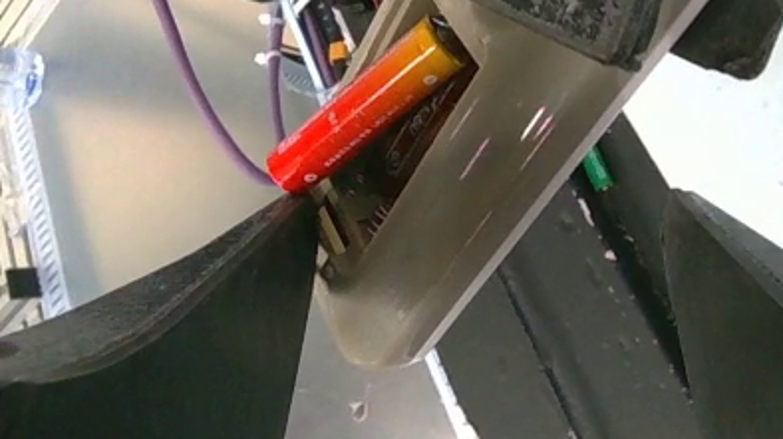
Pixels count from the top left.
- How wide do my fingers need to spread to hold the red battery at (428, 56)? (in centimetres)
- I'd put it at 1.0 cm.
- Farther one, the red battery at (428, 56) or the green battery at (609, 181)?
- The green battery is deeper.
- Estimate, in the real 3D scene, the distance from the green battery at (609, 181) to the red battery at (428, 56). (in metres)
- Around 0.271 m.
